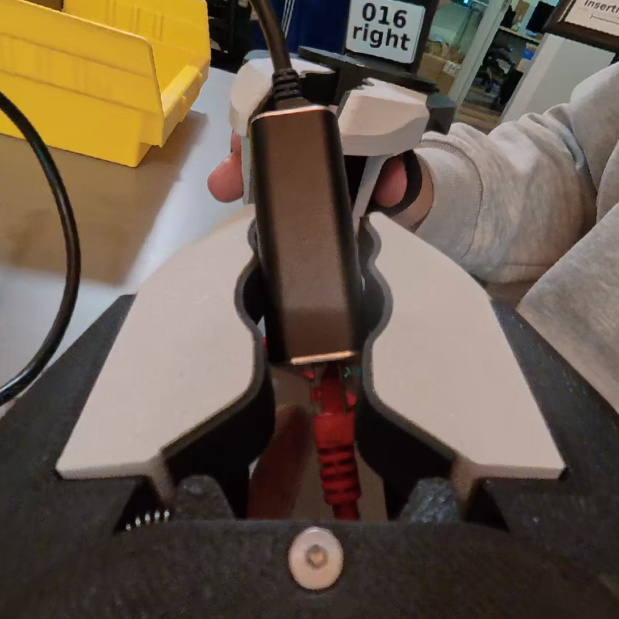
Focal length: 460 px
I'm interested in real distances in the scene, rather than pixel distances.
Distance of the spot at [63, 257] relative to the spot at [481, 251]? 27.6 centimetres
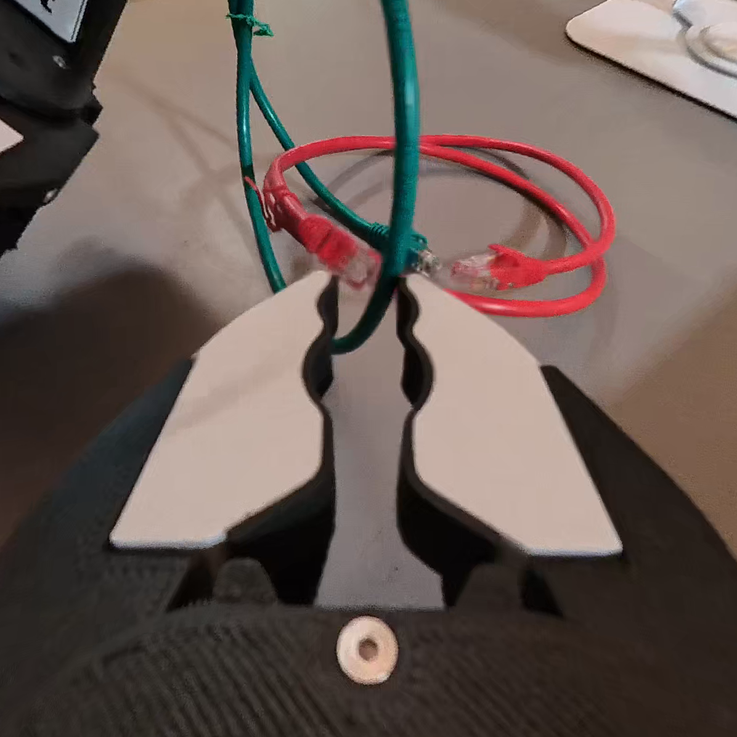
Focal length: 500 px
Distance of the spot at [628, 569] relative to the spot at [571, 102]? 33.5 centimetres
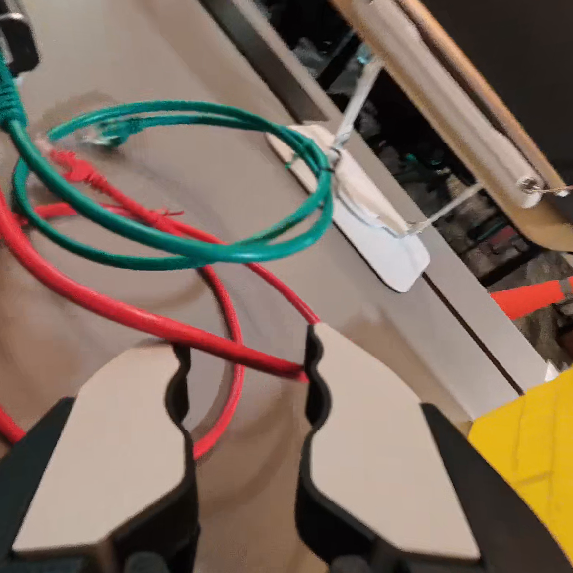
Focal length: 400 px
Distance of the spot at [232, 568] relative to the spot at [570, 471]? 18.4 centimetres
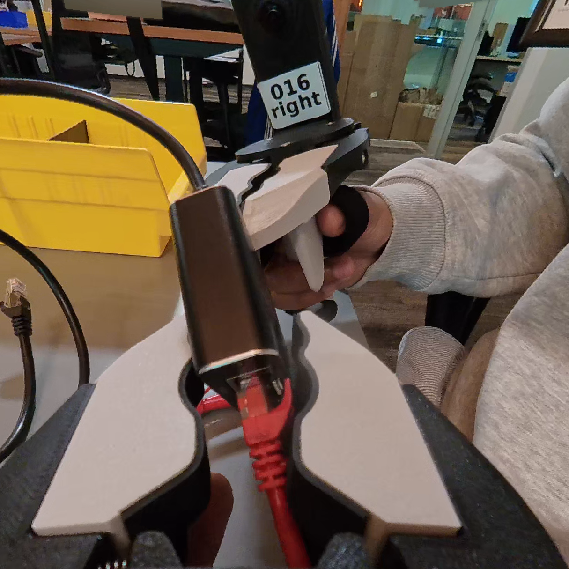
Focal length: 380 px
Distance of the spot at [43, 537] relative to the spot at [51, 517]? 0.3 centimetres
